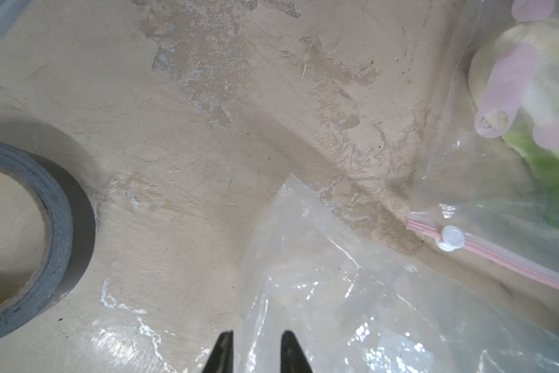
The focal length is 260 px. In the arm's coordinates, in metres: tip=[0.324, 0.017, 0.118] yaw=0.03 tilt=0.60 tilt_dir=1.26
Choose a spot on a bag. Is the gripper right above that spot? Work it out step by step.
Bag: pixel (534, 169)
Going straight down, the gripper lands at: (229, 279)
Offset right in the picture ≈ 0.276 m
Offset up in the picture ≈ 0.082 m
Picture right, in the arm's axes = (cos(yaw), sin(yaw)) = (cos(0.03), sin(0.03)) = (1.000, 0.030)
Picture up, in the arm's axes = (-sin(yaw), cos(yaw)) = (-0.030, 1.000)
Move = offset right × picture right + offset up × picture up = 0.276 × (1.000, 0.030) + 0.082 × (-0.030, 1.000) = (0.274, 0.090) m
Target = tip + move = (0.324, 0.017) + (0.274, 0.090) = (0.598, 0.107) m
Distance to move = √(0.274² + 0.090²) = 0.288 m
Lined up (within 0.02 m)? 0.288 ≥ 0.02, so no
